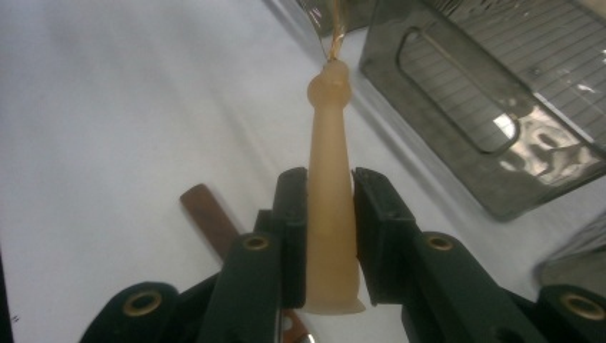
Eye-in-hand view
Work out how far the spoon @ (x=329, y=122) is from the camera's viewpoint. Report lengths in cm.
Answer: That's 8.8 centimeters.
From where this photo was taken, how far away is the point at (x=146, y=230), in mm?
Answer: Somewhere near 171 millimeters.
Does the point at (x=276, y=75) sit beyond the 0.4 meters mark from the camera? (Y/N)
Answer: N
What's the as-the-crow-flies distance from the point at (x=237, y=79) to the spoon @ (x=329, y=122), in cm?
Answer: The distance is about 15.9 centimeters.
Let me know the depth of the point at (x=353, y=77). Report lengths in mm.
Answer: Looks like 236 millimeters.
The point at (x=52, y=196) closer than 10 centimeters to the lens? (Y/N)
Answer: N
